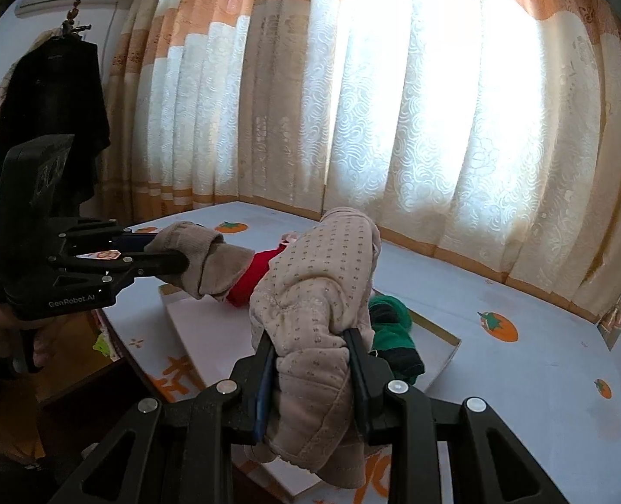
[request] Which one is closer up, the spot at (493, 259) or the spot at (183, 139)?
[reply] the spot at (493, 259)
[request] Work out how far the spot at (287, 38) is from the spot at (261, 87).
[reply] 17.6 cm
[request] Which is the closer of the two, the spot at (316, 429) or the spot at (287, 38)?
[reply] the spot at (316, 429)
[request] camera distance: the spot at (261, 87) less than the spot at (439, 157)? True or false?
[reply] false
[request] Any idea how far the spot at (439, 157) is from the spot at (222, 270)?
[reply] 53.0 cm
